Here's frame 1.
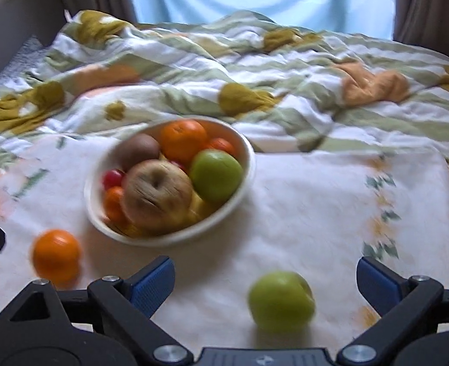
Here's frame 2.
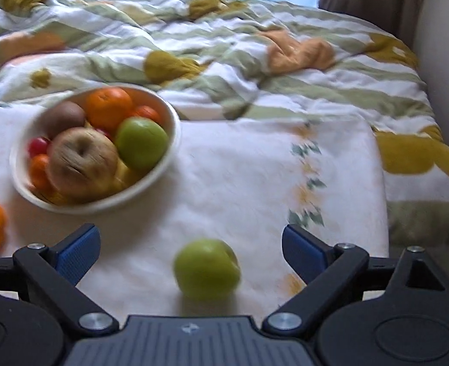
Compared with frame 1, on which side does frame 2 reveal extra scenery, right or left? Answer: right
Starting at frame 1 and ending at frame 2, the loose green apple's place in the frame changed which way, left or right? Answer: left
